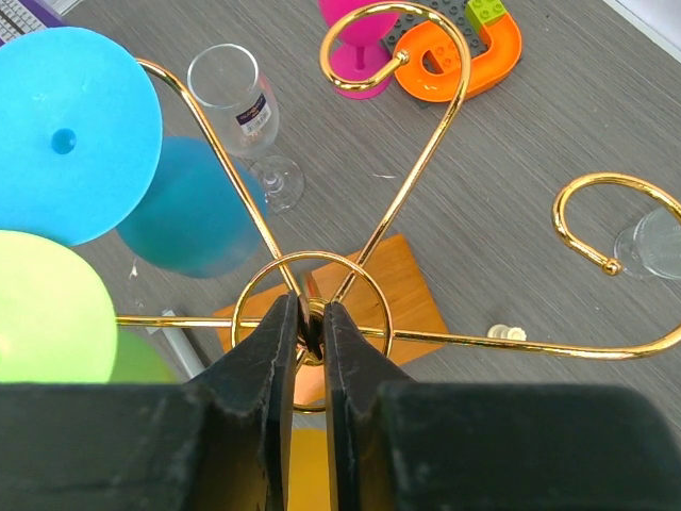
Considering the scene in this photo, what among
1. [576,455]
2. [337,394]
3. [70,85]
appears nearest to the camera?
[576,455]

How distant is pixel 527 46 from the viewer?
53.3 cm

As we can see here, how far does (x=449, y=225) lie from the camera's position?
0.496 m

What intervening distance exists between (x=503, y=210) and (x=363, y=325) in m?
0.195

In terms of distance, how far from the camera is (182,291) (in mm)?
492

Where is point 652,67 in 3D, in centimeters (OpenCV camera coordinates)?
(34.7, -20.9, 52.4)

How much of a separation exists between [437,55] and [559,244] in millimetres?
239

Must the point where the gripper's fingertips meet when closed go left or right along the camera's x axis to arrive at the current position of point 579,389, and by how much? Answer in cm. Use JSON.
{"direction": "right", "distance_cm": 2.8}

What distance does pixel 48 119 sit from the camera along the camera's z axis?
14.9 cm

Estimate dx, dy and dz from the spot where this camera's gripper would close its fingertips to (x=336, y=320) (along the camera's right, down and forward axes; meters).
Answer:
(0.009, 0.000, -0.030)

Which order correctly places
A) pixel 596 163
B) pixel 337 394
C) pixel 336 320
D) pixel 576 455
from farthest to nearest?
pixel 596 163, pixel 336 320, pixel 337 394, pixel 576 455

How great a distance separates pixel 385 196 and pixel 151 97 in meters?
0.372

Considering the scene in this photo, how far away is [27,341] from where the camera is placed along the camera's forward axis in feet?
0.433

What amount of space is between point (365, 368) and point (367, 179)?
1.425 ft

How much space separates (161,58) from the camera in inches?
21.34

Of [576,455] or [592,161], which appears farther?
[592,161]

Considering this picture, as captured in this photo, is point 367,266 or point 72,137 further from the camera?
point 367,266

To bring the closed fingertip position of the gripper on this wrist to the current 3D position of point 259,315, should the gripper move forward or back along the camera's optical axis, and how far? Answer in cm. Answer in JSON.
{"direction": "forward", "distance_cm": 31.4}

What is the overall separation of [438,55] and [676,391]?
1.362 ft

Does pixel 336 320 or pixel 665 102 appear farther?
pixel 665 102

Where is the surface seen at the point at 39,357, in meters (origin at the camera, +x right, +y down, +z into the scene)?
(-0.089, 0.030, 0.131)

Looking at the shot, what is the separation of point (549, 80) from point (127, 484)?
0.593 meters

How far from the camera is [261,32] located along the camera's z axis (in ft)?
1.787

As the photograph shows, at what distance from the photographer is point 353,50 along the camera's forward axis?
53.0cm

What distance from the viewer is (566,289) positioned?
481 mm

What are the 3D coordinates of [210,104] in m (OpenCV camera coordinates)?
(-0.085, -0.098, 0.295)

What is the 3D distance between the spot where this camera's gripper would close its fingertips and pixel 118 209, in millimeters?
70
